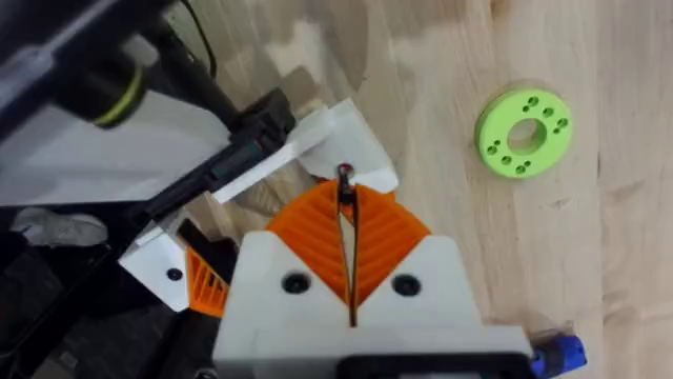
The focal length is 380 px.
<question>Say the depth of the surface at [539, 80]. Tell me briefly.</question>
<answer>Seen from the camera, the surface at [539, 80] lies at a depth of 14.6 in.</answer>
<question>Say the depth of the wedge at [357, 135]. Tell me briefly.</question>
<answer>Seen from the camera, the wedge at [357, 135] lies at a depth of 8.2 in.</answer>
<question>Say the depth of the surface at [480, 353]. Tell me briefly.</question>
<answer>Seen from the camera, the surface at [480, 353] lies at a depth of 3.7 in.</answer>
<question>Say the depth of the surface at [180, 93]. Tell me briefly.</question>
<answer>Seen from the camera, the surface at [180, 93] lies at a depth of 7.7 in.</answer>
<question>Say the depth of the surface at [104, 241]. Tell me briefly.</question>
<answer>Seen from the camera, the surface at [104, 241] lies at a depth of 55.9 in.</answer>
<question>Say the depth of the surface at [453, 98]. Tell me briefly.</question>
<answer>Seen from the camera, the surface at [453, 98] lies at a depth of 14.9 in.</answer>
